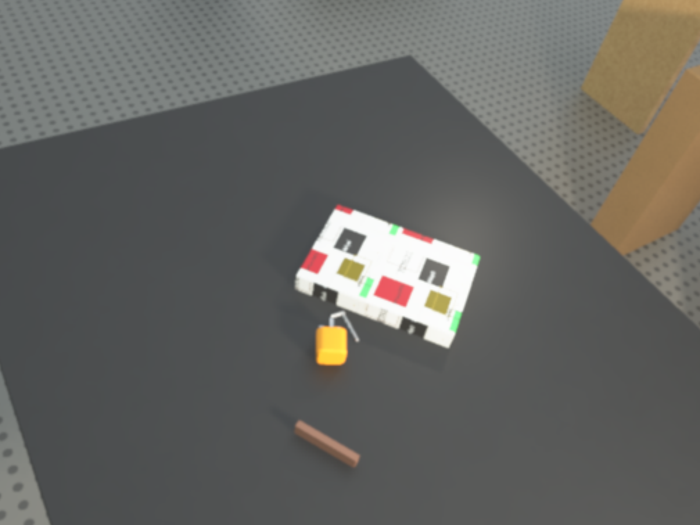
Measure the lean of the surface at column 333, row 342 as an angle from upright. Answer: 88 degrees
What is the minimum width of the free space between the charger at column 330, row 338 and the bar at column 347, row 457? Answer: 9.1 centimetres
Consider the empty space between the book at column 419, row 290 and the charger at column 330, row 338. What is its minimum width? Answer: 3.9 centimetres
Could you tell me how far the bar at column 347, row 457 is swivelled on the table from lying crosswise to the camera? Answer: 29 degrees
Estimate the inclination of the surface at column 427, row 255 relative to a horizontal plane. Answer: 0 degrees
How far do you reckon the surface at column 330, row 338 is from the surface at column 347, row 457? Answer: 15.3 centimetres
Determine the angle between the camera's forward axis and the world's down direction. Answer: 41 degrees
